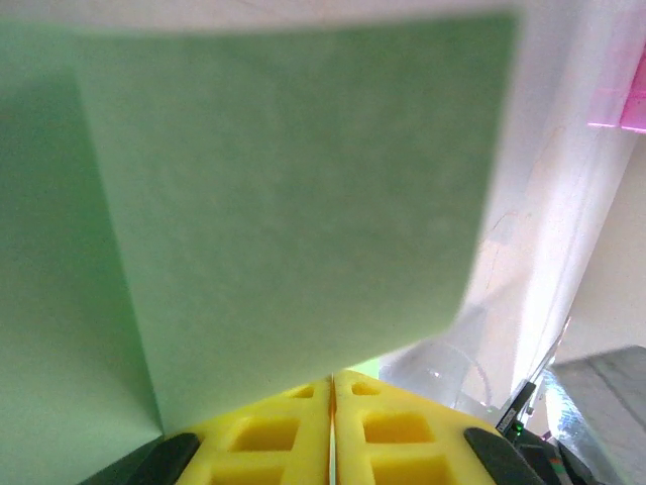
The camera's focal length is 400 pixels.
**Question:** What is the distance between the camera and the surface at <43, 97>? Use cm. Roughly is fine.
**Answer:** 4 cm, roughly.

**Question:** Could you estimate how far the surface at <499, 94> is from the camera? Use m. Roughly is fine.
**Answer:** Roughly 0.12 m from the viewpoint.

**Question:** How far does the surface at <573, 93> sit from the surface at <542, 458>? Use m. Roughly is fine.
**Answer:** Close to 0.33 m.

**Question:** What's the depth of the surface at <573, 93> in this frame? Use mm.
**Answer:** It's about 185 mm away.

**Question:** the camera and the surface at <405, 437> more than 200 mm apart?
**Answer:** No.

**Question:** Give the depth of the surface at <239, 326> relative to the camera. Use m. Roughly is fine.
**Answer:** The camera is 0.07 m from the surface at <239, 326>.

